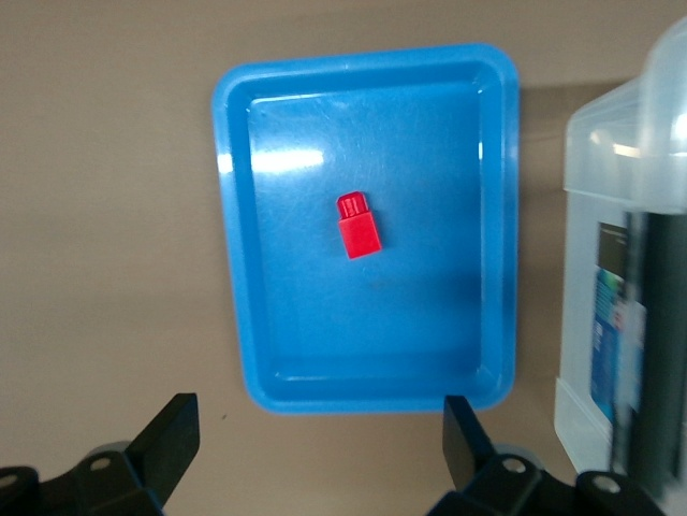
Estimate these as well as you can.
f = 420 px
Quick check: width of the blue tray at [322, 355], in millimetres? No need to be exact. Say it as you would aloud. Two hundred sixty-seven millimetres
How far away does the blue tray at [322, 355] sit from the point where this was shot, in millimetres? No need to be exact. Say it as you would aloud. Four hundred thirty-one millimetres
